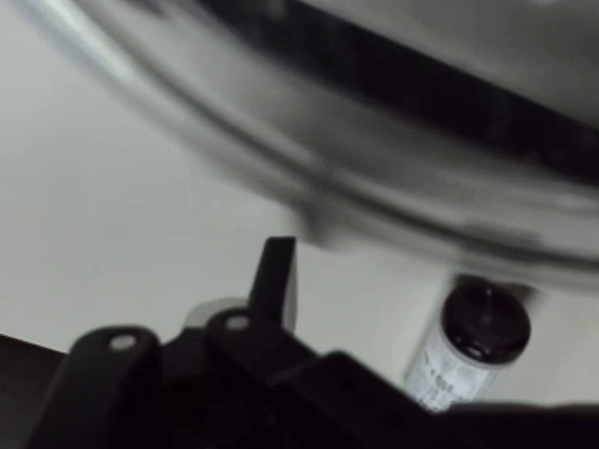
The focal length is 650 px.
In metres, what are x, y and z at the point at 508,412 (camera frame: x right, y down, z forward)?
(0.031, 0.028, 0.097)

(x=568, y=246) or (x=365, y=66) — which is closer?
(x=365, y=66)

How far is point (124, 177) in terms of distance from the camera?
173mm

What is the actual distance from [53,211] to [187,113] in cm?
6.0

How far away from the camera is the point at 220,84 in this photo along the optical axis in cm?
14.5

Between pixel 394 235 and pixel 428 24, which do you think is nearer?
pixel 428 24

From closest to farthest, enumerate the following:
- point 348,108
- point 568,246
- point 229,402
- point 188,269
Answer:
point 229,402, point 348,108, point 568,246, point 188,269

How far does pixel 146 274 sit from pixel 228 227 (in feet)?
0.125

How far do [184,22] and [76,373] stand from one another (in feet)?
0.240

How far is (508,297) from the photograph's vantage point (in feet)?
0.571

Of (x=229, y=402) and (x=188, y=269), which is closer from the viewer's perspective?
(x=229, y=402)

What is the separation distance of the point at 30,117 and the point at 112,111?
0.073ft

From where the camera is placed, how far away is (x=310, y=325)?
0.210 meters

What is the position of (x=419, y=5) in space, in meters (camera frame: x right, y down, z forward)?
(0.023, -0.043, 0.122)

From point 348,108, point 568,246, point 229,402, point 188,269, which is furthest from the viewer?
point 188,269

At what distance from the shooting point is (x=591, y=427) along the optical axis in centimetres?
9.2

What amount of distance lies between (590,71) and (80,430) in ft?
0.370

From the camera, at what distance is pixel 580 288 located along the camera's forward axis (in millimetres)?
175

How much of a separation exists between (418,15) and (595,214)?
7.1 centimetres

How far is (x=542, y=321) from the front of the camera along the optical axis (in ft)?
0.619

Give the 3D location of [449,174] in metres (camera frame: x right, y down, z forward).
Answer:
(0.036, -0.012, 0.152)

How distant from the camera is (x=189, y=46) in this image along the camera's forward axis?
13.9 centimetres

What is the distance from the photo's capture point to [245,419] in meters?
0.121
